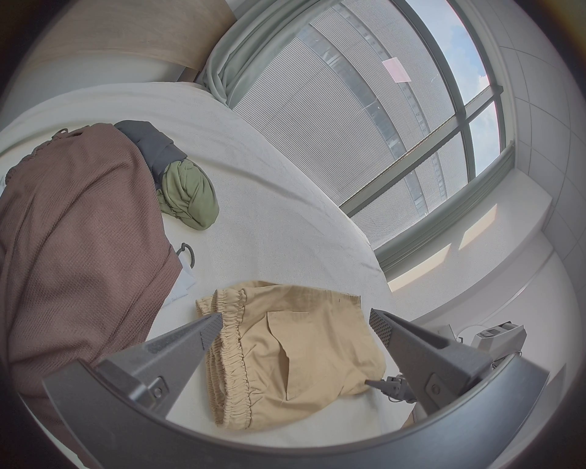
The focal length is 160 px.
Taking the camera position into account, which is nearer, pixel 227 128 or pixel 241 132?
pixel 227 128

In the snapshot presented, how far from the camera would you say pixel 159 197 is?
0.194 m

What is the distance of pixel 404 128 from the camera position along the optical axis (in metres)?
1.028

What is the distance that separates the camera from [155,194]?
165mm

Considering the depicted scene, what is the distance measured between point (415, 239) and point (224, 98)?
88.09 inches

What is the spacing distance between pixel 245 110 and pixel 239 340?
126.1cm

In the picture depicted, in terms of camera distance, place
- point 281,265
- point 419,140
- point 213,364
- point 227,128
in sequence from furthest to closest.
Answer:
point 419,140, point 227,128, point 281,265, point 213,364

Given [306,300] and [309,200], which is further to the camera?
[309,200]

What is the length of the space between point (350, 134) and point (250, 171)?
3.369 ft

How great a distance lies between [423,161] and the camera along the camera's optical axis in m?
1.092

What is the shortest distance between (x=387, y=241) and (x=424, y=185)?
0.751 metres

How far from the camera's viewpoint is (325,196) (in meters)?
1.167

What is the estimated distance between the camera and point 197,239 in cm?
22.6

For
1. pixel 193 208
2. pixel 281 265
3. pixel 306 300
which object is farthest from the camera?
pixel 281 265

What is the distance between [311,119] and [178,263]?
1231 millimetres

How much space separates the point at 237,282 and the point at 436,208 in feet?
6.857

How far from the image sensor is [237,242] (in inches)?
11.21

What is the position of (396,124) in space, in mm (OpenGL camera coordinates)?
(874, 926, -1014)

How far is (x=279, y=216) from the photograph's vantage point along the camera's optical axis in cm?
45.5

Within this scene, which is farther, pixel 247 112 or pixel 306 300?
pixel 247 112

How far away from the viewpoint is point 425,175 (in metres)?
1.205

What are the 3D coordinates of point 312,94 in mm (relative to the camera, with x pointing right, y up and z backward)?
(135, 976, -870)

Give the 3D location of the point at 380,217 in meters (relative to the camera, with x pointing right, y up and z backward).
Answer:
(0.910, 0.176, -1.520)
